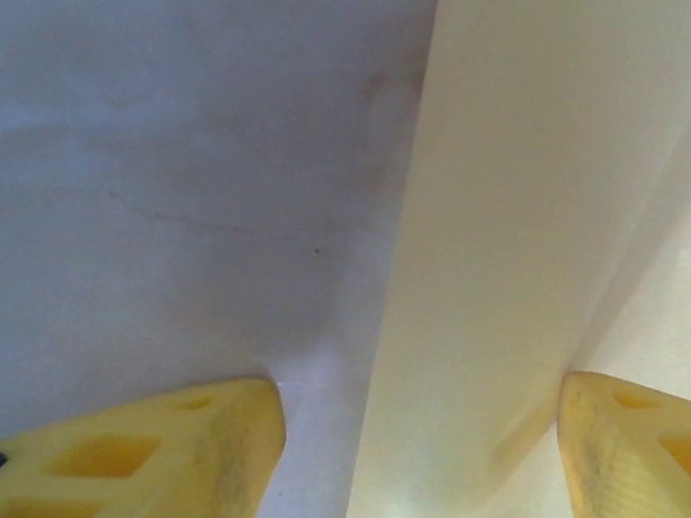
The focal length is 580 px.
**Question:** Does pointing the jaws straight at the paper at (x=593, y=124) require an upward or a downward shift in the gripper camera image?
**Answer:** up

**Question:** Should the end effector go left or right so it's aligned with the paper at (x=593, y=124)?
**Answer:** right

